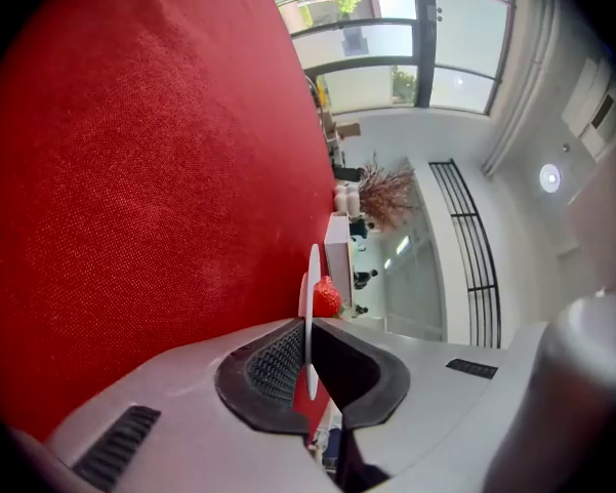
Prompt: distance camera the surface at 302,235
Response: 19 centimeters

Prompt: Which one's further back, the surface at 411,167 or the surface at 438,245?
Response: the surface at 411,167

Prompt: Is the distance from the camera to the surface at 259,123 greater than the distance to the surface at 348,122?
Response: no

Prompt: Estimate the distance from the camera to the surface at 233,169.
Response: 8 centimeters

